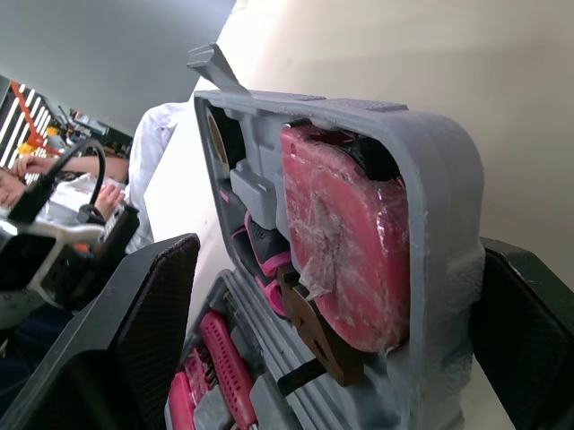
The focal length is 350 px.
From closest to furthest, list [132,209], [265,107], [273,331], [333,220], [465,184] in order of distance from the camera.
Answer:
[465,184] → [333,220] → [265,107] → [273,331] → [132,209]

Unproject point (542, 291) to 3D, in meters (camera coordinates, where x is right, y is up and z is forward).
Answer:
(0.047, -0.014, 0.063)

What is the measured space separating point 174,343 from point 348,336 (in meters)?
0.04

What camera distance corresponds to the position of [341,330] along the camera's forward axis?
3.70 inches

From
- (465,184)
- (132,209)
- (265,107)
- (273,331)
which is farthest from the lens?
(132,209)

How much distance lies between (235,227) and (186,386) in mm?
145

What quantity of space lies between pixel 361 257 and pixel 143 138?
3.160ft

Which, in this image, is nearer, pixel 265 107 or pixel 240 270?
pixel 265 107

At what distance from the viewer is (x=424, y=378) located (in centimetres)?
7.3

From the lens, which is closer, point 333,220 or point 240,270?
point 333,220

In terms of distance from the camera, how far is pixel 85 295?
264mm

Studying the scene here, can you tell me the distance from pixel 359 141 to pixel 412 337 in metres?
0.04

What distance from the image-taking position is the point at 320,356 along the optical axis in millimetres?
125

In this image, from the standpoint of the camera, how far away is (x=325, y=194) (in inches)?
3.25

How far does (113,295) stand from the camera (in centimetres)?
6.5

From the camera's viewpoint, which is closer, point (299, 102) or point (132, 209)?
point (299, 102)

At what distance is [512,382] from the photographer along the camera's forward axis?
6.9 cm

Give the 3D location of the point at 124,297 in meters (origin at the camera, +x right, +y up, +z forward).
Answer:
(-0.030, -0.015, 0.064)

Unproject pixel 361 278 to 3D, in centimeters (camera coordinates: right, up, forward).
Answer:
(1.6, -1.3, 7.6)

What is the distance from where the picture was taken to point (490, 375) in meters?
0.08

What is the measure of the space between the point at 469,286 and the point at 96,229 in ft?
0.91

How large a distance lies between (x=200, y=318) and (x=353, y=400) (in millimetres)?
183

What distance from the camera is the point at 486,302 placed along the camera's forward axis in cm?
7.5
